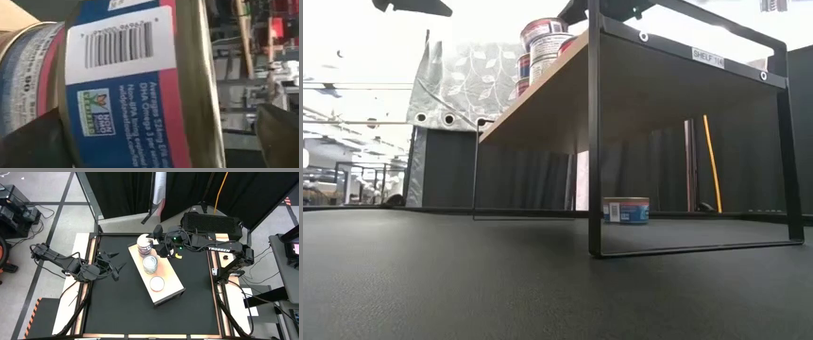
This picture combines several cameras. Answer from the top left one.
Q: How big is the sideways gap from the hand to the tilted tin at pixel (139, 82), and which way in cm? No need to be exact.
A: left by 1cm
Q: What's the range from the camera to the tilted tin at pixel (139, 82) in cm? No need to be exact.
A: 9cm
